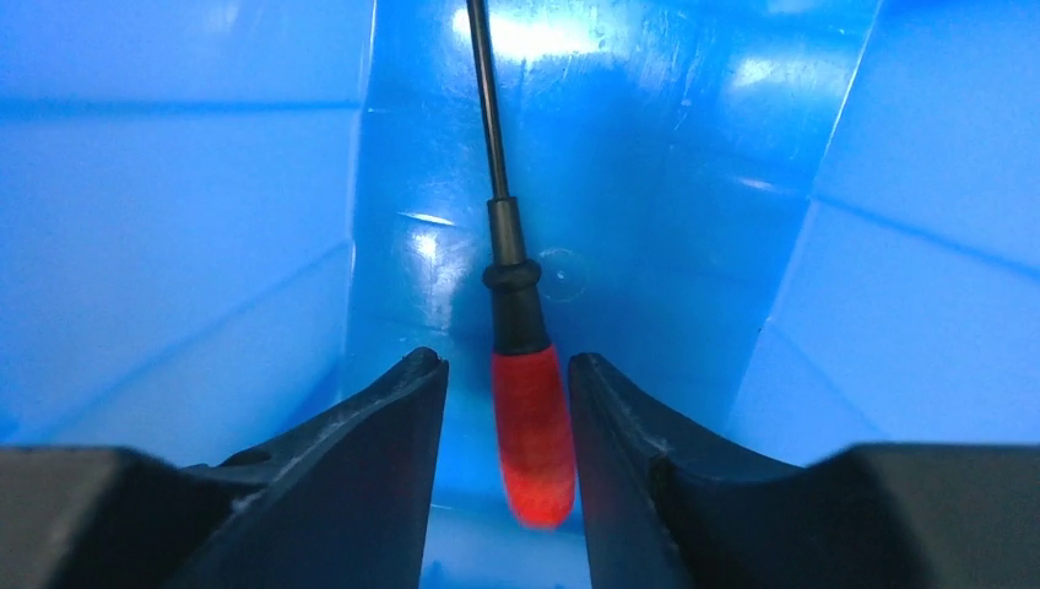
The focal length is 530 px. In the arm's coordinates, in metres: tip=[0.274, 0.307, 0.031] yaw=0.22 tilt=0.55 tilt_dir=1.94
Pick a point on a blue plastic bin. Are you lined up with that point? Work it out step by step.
Blue plastic bin: at (774, 150)
Where the gripper would land: (506, 354)
Offset right in the picture ≈ 0.069 m
Offset up in the picture ≈ 0.057 m
Picture right, in the arm's axes = (cos(yaw), sin(yaw)) = (cos(0.22), sin(0.22)) = (0.976, 0.218)
Picture up, in the arm's axes = (-sin(yaw), cos(yaw)) = (-0.218, 0.976)
Move = offset right × picture right + offset up × picture up = 0.069 × (0.976, 0.218) + 0.057 × (-0.218, 0.976) = (0.055, 0.071) m
Target = tip + move = (0.274, 0.307) + (0.055, 0.071) = (0.329, 0.378) m
Distance to move = √(0.055² + 0.071²) = 0.090 m
Lined up (within 0.02 m)? 0.090 ≥ 0.02, so no
